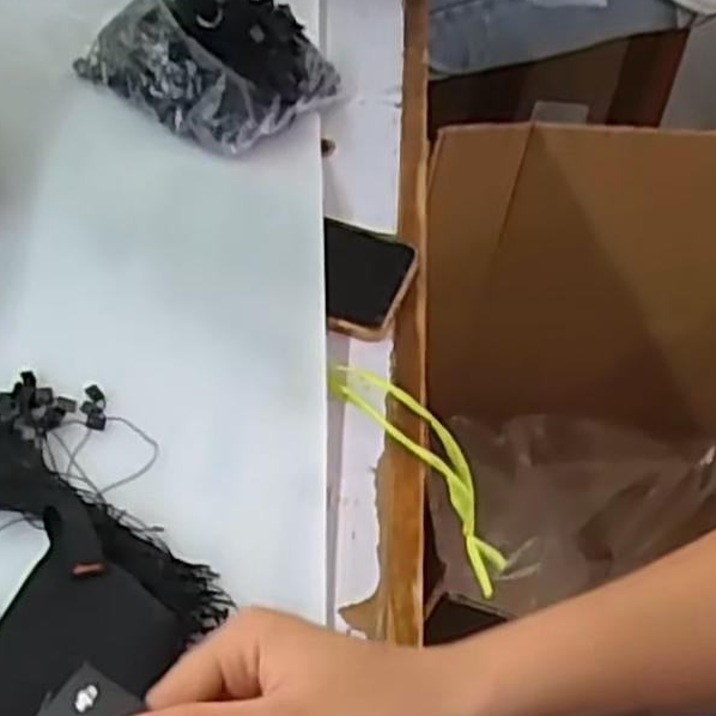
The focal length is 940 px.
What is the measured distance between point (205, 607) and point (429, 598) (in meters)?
0.280

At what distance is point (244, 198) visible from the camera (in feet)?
1.960

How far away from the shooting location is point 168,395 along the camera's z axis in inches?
20.12

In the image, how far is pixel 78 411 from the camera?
1.627ft

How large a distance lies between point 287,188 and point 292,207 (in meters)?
0.018

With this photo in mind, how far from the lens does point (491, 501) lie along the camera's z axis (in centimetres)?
120.7

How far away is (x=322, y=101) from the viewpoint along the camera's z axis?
0.682m

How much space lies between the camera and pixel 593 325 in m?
1.177

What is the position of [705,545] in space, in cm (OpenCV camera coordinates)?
(14.0, 7.6, 38.0)

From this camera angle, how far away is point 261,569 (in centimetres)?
45.0

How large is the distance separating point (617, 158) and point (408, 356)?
0.552 m

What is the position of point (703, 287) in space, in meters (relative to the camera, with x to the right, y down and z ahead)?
(0.397, -0.074, 1.141)

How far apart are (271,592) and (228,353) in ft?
0.489

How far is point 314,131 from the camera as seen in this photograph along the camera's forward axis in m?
0.666

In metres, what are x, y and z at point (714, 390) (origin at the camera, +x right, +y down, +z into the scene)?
(0.446, 0.047, 1.221)

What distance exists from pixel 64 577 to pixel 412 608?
6.58 inches

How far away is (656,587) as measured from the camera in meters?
0.359

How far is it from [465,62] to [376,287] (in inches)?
20.42
